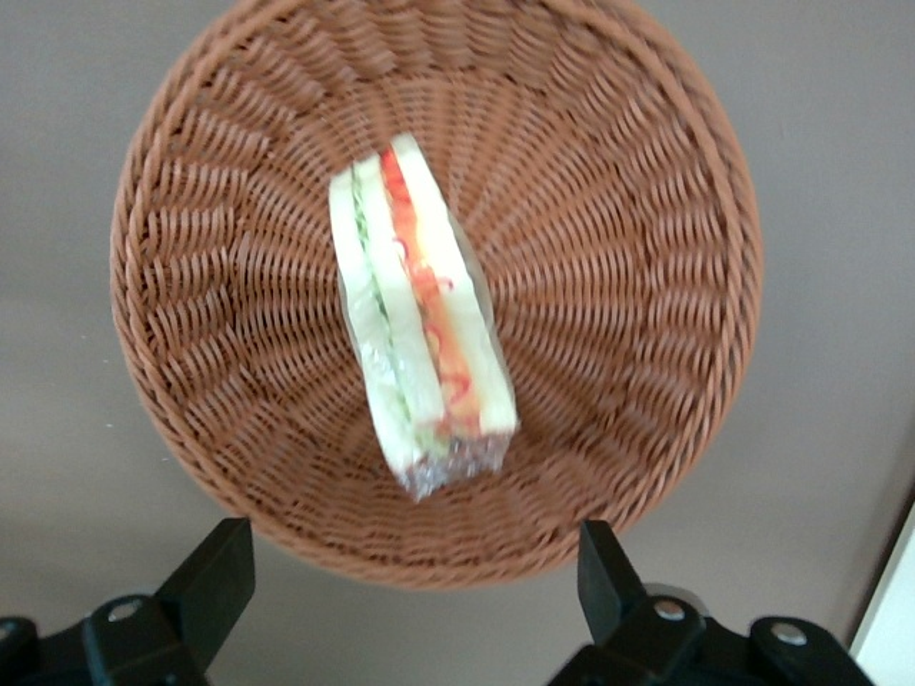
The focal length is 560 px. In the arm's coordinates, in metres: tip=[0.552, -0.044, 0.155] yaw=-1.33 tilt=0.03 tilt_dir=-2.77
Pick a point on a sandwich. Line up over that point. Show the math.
Sandwich: at (415, 336)
Spot straight below the gripper: (425, 486)
Error right in the picture ≈ -0.003 m
Error up in the picture ≈ 0.051 m
Picture right, in the arm's axes = (cos(yaw), sin(yaw)) = (cos(-1.33), sin(-1.33)) = (0.238, -0.971)
Picture up, in the arm's axes = (-sin(yaw), cos(yaw)) = (0.971, 0.238)
Move = error right × picture right + error up × picture up = -0.003 × (0.238, -0.971) + 0.051 × (0.971, 0.238) = (0.049, 0.015) m
Goal = tip + move = (0.552, -0.044) + (0.049, 0.015) = (0.601, -0.029) m
Distance to move = √(0.049² + 0.015²) = 0.051 m
Lined up already (within 0.02 m)? 0.051 ≥ 0.02, so no
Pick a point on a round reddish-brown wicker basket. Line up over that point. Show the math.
Round reddish-brown wicker basket: at (615, 257)
Spot straight below the gripper: (425, 486)
Error right in the picture ≈ 0.092 m
Error up in the picture ≈ 0.074 m
Picture right, in the arm's axes = (cos(yaw), sin(yaw)) = (cos(-1.33), sin(-1.33)) = (0.238, -0.971)
Picture up, in the arm's axes = (-sin(yaw), cos(yaw)) = (0.971, 0.238)
Move = error right × picture right + error up × picture up = 0.092 × (0.238, -0.971) + 0.074 × (0.971, 0.238) = (0.094, -0.072) m
Goal = tip + move = (0.552, -0.044) + (0.094, -0.072) = (0.646, -0.116) m
Distance to move = √(0.094² + (-0.072)²) = 0.118 m
Lined up already (within 0.02 m)? 0.118 ≥ 0.02, so no
